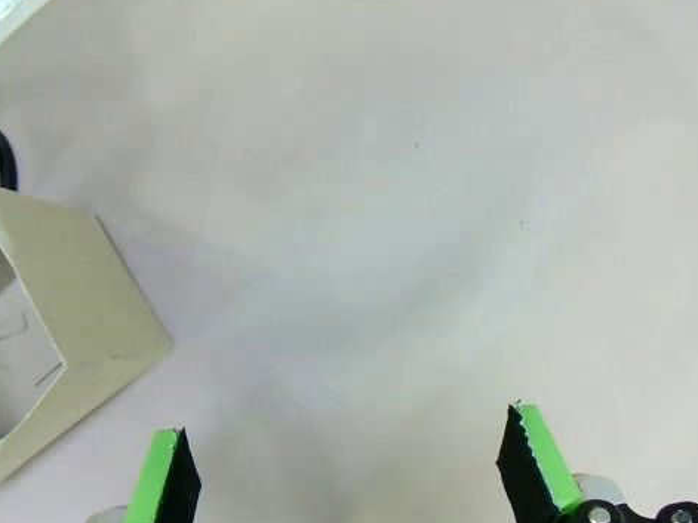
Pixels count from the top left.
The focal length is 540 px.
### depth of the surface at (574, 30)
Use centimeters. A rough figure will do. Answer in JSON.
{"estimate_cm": 25}

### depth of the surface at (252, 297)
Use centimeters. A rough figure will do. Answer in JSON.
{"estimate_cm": 24}

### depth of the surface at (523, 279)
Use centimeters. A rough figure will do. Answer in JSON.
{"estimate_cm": 23}

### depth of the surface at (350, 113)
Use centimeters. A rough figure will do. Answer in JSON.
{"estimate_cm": 25}

